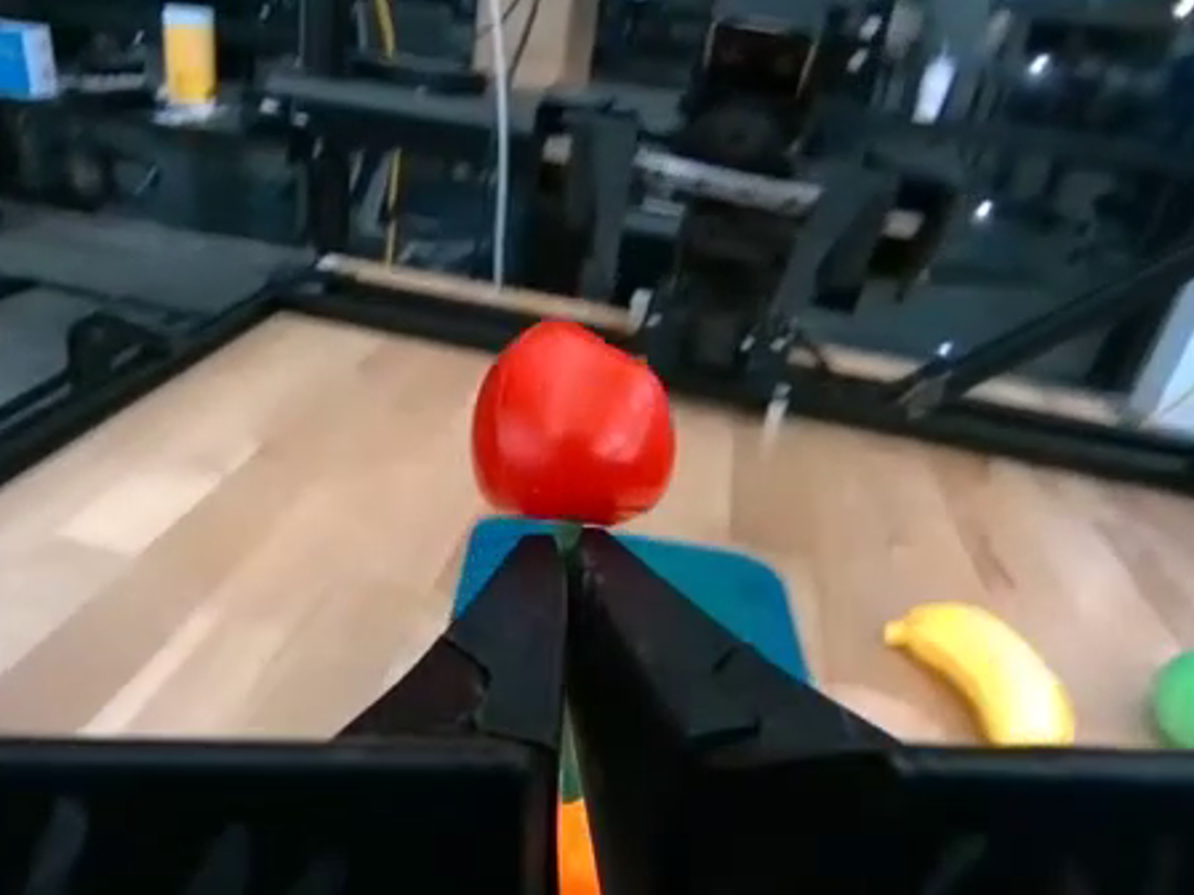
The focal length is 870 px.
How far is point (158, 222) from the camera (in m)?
3.850
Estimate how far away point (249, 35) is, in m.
2.806
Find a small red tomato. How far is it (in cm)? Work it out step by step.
Location: (574, 419)
Edges: (474, 413), (673, 432)
Span in the image = √((673 − 474)² + (432 − 413)²) = 200 px
True span ≈ 2.4 cm
Distance from the camera = focal length × true span / span in the image = 870 × 2.4 / 200 = 10.4 cm
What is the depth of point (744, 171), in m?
0.387
